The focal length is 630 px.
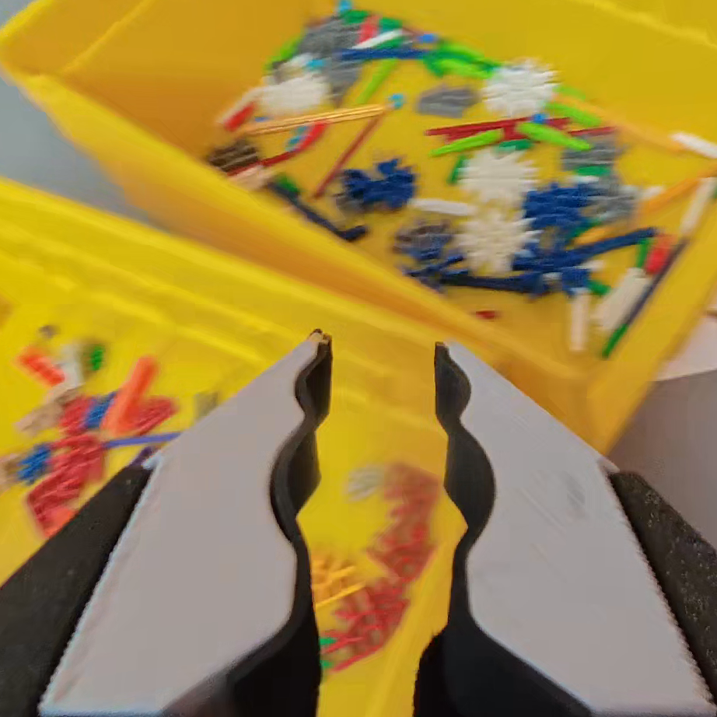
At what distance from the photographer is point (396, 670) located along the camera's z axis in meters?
0.22

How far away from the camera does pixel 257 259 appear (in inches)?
10.26

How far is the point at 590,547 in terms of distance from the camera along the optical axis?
79 millimetres

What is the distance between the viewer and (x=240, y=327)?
0.23 m

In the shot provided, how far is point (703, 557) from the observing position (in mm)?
77

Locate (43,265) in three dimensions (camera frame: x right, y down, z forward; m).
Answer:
(-0.132, -0.037, 0.278)

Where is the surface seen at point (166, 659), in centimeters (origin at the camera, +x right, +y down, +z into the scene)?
(-2.1, 3.3, 6.7)

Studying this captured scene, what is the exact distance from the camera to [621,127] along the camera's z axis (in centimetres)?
32.8

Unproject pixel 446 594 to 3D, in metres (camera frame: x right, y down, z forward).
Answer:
(0.033, 0.088, 0.221)

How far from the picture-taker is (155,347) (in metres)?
0.29

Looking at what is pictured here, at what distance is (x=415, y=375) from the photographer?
19.9 cm

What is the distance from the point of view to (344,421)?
27.0cm
